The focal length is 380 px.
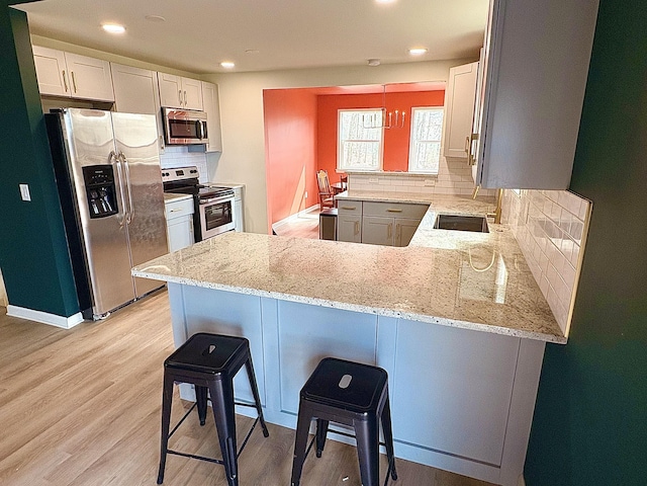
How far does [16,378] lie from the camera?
2.46 metres

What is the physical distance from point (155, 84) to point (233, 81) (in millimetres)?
1173

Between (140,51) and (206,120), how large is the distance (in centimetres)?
126

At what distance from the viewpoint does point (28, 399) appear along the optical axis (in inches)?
88.8

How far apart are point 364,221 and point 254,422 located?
2.65 m

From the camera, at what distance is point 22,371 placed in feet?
8.30

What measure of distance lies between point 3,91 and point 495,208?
13.3ft

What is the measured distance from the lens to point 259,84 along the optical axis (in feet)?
15.8

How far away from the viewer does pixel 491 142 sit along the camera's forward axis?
127 cm

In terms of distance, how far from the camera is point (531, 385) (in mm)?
1513

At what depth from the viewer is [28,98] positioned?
2.67 m

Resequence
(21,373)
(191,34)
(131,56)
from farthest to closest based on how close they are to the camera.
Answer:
(131,56) > (191,34) > (21,373)

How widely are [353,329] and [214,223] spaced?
327 centimetres

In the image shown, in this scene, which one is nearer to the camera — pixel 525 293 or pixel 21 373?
pixel 525 293

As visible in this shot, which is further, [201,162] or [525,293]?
[201,162]

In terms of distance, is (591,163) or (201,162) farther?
(201,162)

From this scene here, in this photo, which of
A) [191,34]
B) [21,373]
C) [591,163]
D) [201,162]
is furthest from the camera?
[201,162]

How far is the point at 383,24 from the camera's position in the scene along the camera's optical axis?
2.76 metres

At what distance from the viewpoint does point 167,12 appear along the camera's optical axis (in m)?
2.49

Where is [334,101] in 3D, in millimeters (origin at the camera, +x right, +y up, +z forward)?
(229, 3037, 8234)

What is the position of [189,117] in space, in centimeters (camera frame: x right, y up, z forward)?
(-157, 147, 449)

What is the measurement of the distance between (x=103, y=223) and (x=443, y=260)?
2666 millimetres

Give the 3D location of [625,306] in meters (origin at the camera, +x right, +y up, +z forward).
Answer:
(0.67, -0.14, 0.85)
